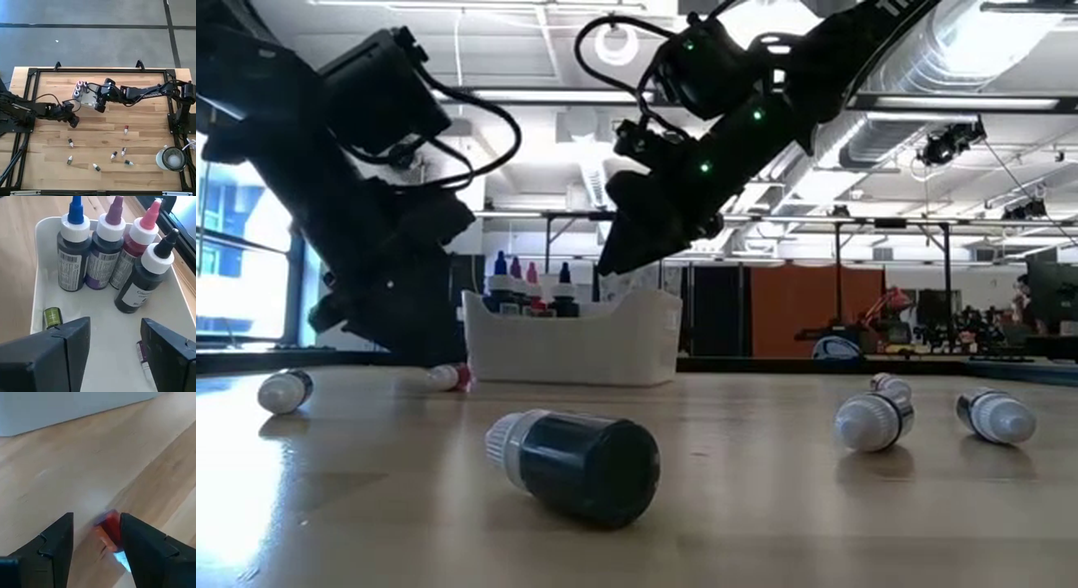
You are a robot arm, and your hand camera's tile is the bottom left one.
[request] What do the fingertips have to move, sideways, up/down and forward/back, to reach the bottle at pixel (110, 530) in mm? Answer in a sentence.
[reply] Shift 8 mm right, 9 mm down and 6 mm forward.
